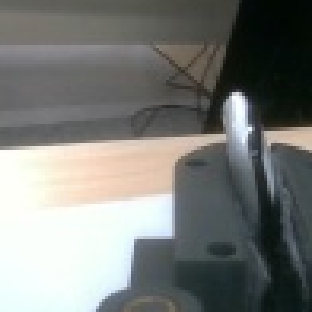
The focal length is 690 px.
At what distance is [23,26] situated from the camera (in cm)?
159.9

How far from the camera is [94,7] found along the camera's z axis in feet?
5.476

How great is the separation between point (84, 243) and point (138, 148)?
0.559 feet

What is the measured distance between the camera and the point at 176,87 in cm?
216.6

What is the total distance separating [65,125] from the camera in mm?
1873

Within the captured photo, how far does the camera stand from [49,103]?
6.127 ft

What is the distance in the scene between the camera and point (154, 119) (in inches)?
79.40

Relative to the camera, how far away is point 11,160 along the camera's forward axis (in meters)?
0.515

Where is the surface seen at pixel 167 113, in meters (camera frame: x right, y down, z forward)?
(0.035, -0.128, 2.069)

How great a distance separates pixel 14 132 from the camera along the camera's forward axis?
69.81 inches

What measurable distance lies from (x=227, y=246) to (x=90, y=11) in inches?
64.17

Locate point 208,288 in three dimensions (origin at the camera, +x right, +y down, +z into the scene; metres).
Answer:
(0.006, 0.016, 0.081)

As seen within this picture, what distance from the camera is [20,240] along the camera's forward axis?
407 mm

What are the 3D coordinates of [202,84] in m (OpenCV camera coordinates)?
(0.146, -0.223, 2.156)

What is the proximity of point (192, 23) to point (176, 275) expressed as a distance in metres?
1.817

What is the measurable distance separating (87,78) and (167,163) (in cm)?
142.2
